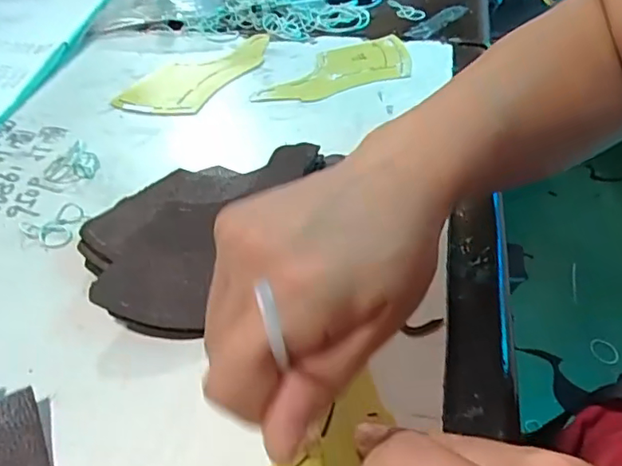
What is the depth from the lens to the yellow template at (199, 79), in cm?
48.5
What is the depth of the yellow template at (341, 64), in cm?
47.8
